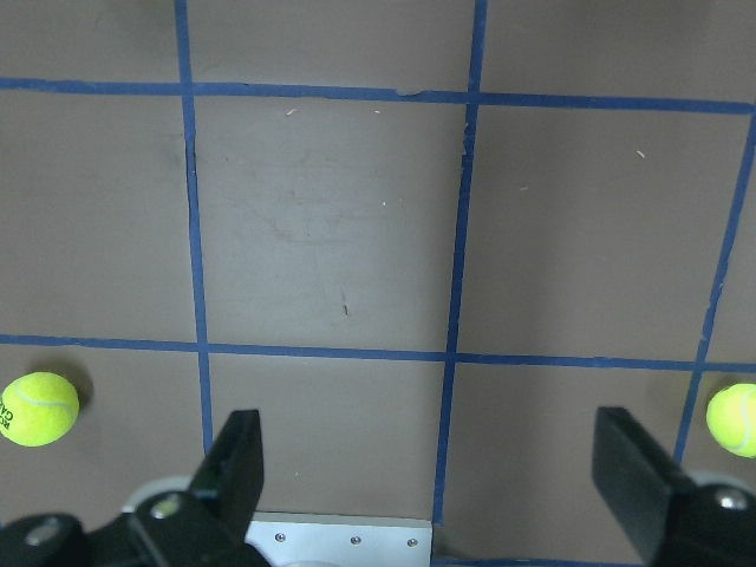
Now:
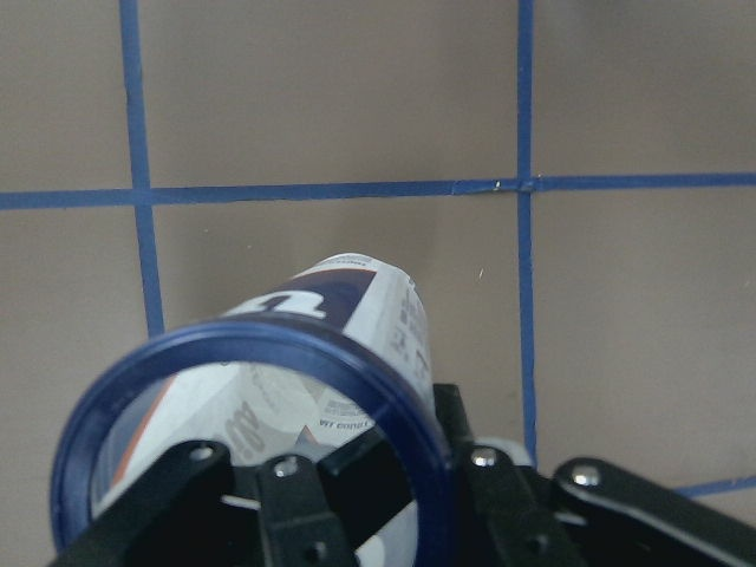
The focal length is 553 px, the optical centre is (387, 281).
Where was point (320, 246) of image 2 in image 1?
out of view
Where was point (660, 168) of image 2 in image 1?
out of view
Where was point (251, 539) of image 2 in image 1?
on the gripper
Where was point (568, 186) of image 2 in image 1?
out of view
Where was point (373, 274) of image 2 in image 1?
out of view
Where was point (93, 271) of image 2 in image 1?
out of view
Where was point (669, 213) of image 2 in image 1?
out of view
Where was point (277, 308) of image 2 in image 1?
out of view
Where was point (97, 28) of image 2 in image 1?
out of view
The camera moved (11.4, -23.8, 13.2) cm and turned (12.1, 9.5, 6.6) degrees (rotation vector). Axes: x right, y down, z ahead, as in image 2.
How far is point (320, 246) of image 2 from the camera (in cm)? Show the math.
In image 1: out of view, so can't triangulate
Depth ≈ 34.7 cm
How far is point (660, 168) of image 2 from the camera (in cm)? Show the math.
In image 1: out of view, so can't triangulate
Depth ≈ 38.7 cm
